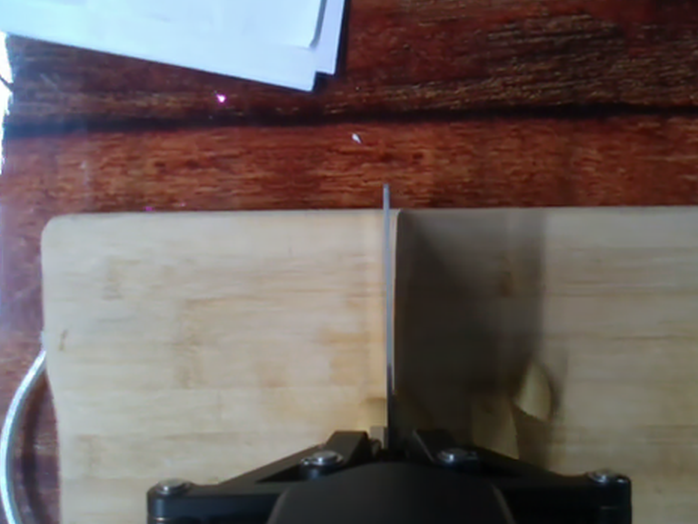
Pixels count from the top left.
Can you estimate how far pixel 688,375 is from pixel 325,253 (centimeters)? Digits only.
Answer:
17
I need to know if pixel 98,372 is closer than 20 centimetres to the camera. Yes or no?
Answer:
No
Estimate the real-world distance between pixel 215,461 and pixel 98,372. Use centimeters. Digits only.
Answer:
7
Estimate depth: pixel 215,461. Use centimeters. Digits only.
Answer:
31
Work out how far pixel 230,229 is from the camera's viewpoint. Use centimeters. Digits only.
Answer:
30
